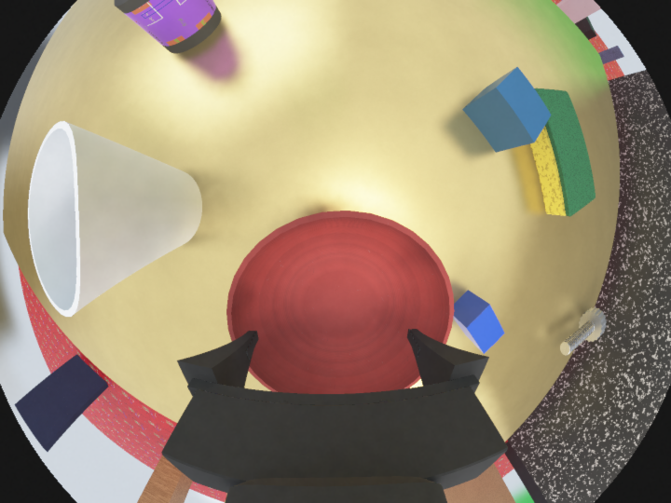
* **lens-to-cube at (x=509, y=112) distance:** 0.093 meters.
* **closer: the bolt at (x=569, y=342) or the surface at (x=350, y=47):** The surface at (x=350, y=47).
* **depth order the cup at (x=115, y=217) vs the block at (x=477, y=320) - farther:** The block.
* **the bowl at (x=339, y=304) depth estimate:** 0.152 meters.
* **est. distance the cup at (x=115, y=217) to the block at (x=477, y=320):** 0.206 meters.
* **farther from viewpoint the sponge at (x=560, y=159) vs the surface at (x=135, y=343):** The surface at (x=135, y=343).
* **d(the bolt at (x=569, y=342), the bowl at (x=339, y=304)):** 0.301 meters.
